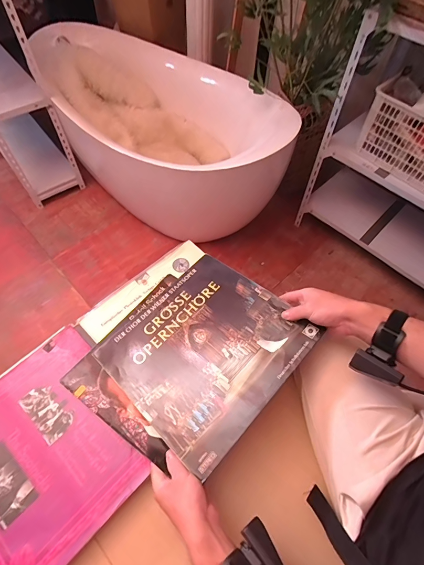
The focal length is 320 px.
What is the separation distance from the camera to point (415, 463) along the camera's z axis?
1.502 ft

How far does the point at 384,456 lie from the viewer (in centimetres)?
47.3

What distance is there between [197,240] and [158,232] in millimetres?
212

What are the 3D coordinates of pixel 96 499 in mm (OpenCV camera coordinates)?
(-184, 347, 517)

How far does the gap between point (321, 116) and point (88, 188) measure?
1327 millimetres

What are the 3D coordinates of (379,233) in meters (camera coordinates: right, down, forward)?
(0.776, -0.227, 1.502)

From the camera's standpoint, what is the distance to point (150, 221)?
1721mm

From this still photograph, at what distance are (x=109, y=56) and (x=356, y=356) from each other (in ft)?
6.401

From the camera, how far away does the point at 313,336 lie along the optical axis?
560 millimetres

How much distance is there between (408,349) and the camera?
1.499 feet

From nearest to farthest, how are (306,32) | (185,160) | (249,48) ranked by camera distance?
1. (306,32)
2. (249,48)
3. (185,160)

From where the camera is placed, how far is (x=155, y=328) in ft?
2.120

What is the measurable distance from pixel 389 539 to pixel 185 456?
0.932ft

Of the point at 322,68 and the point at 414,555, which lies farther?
the point at 322,68

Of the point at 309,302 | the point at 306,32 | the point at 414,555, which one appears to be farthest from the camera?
the point at 306,32

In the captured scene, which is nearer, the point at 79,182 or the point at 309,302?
the point at 309,302

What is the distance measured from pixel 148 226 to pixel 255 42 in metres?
1.000

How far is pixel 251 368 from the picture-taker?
55.6cm

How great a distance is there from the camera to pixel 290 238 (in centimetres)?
179.6

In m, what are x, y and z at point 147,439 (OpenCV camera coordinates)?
(-0.107, 0.260, 0.537)

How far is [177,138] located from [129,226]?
59.5cm

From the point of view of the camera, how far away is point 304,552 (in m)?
0.512

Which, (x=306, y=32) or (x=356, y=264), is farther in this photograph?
(x=356, y=264)
